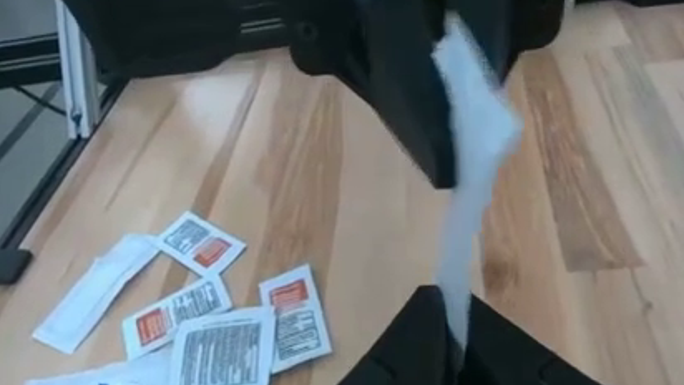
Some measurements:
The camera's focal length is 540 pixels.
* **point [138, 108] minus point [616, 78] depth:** 12.1 centimetres
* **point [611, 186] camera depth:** 30.6 centimetres
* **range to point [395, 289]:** 29.2 centimetres
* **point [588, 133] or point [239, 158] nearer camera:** point [588, 133]
